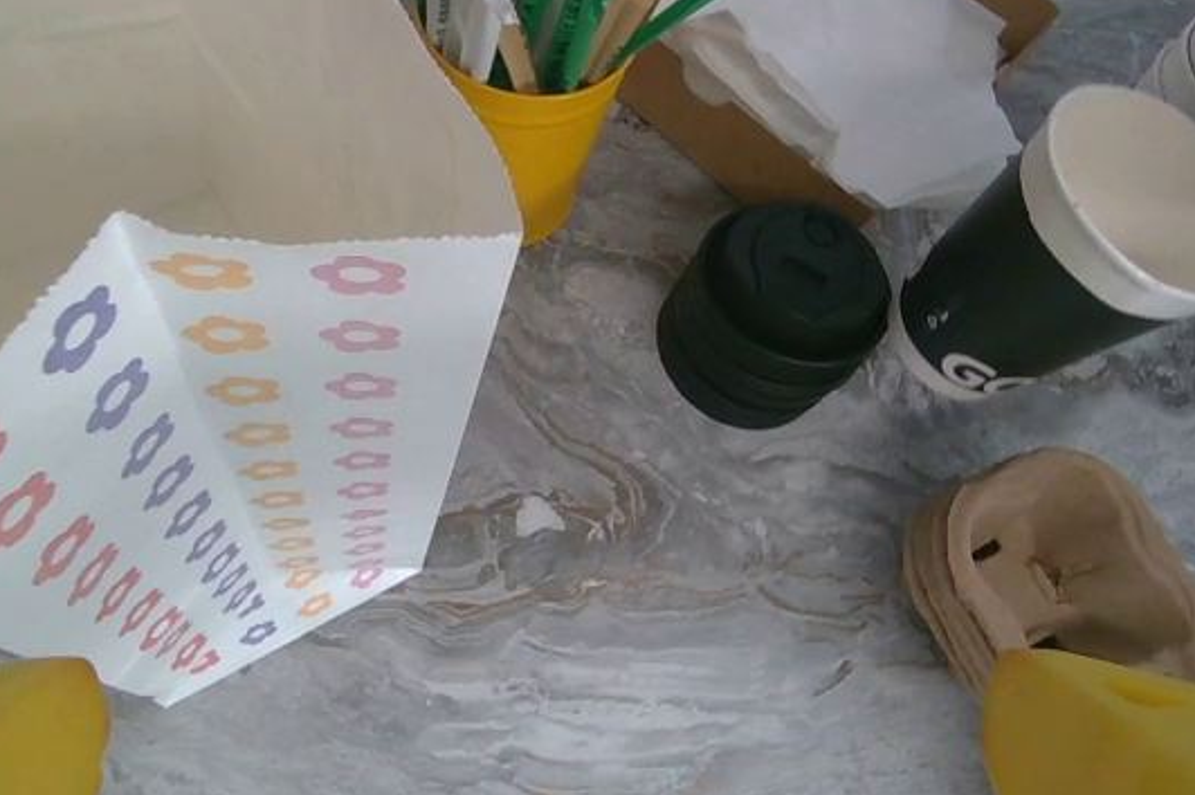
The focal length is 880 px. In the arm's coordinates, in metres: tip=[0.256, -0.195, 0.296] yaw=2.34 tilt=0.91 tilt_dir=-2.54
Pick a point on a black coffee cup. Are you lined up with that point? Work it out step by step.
Black coffee cup: at (1097, 243)
Where the gripper would land, going straight down: (392, 766)
Gap right in the picture ≈ 0.200 m
Gap up in the picture ≈ 0.148 m
Picture right, in the arm's axes = (cos(yaw), sin(yaw)) = (cos(2.34), sin(2.34)) = (-0.696, 0.718)
Picture up, in the arm's axes = (-sin(yaw), cos(yaw)) = (-0.718, -0.696)
Move = gap right × picture right + gap up × picture up = 0.200 × (-0.696, 0.718) + 0.148 × (-0.718, -0.696) = (-0.245, 0.041) m
New position = tip + move = (0.256, -0.195) + (-0.245, 0.041) = (0.011, -0.154) m
Distance to move = √((-0.245)² + 0.041²) = 0.248 m
Lined up (within 0.02 m)? 0.248 ≥ 0.02, so no
